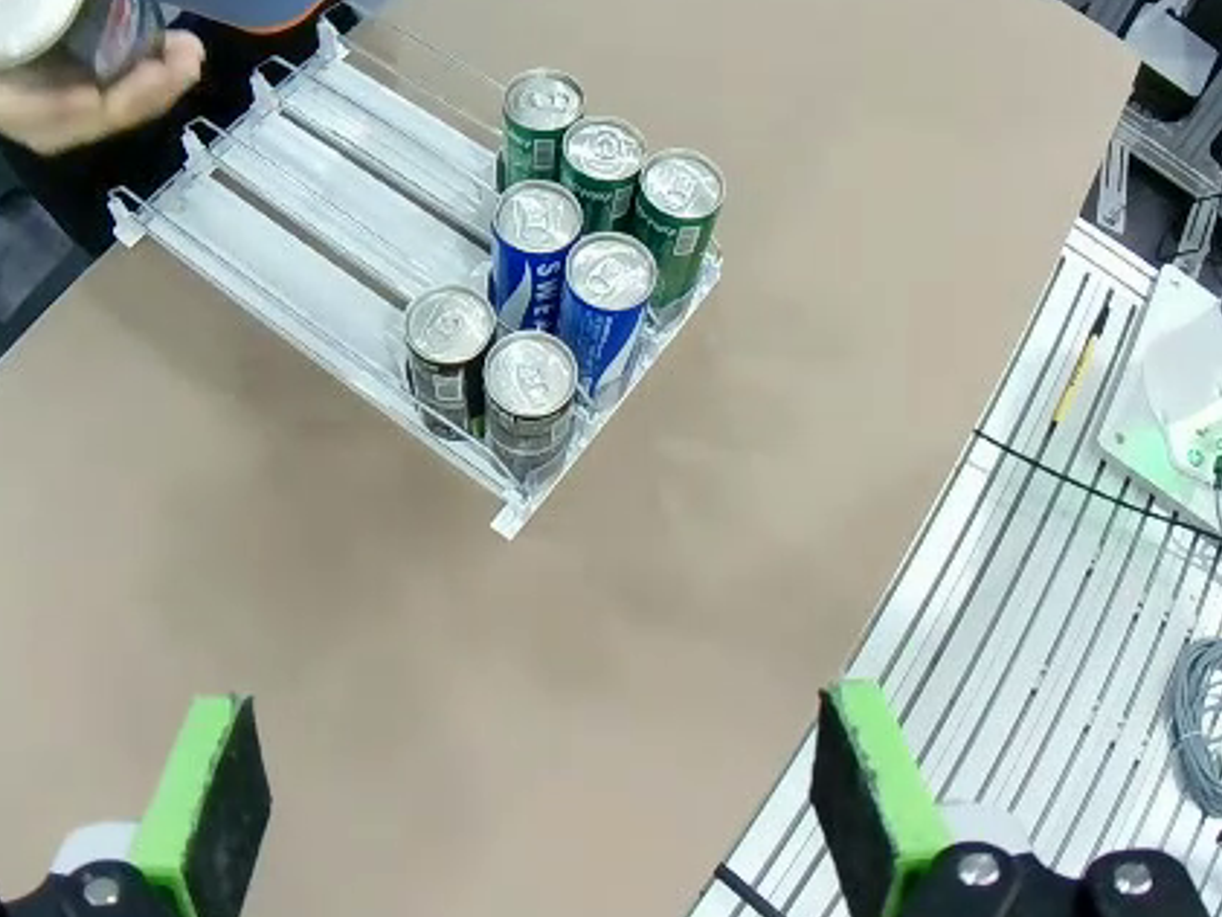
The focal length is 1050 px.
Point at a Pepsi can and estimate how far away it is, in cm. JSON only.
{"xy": [611, 274], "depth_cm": 58.4}
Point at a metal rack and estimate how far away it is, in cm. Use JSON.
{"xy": [346, 198], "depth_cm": 76.0}
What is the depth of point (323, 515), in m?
0.661
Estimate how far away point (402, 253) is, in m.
0.741
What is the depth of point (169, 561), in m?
0.641
